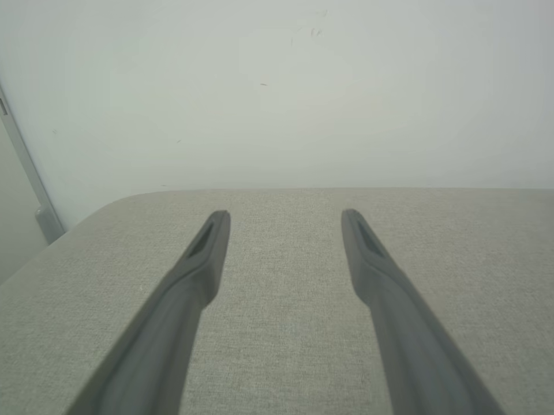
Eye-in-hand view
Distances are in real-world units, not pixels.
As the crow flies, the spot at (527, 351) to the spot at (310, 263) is 20 centimeters.
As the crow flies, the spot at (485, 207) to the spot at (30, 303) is 58 centimeters.
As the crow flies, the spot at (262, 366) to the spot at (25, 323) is 24 centimeters.
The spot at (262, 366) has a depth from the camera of 22 centimeters.
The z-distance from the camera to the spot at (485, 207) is 38 centimeters.
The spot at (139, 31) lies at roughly 57 centimeters from the camera.
